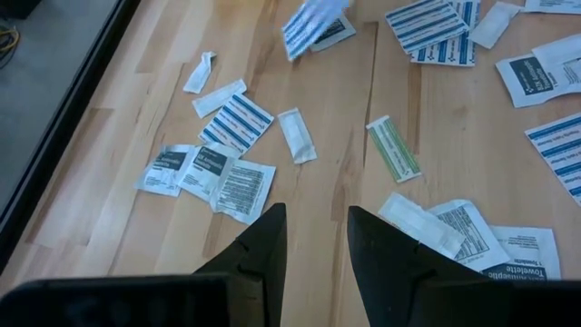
Q: how far in front of the tool tip is the blue-striped bandage packet at (241, 122), along the approach
Use a full sentence.
A: Counting only the direction the gripper points, the blue-striped bandage packet at (241, 122) is ahead of the jaw tips by 20.3 centimetres.
Q: What side-to-side motion aligns the claw with the blue-striped bandage packet at (241, 122)? Use a full sentence.
A: Measured left/right from the fingertips, the blue-striped bandage packet at (241, 122) sits 6.4 centimetres left.
Q: does the gripper need to shift left to line up with the greenish strip at (396, 175)
Yes or no?
A: no
Q: Ignoring left-right and up-down, how far ahead of the fingers along the tool axis is the greenish strip at (396, 175)? Use a full sentence.
A: The approach-axis offset between the TCP and the greenish strip at (396, 175) is 12.7 centimetres.
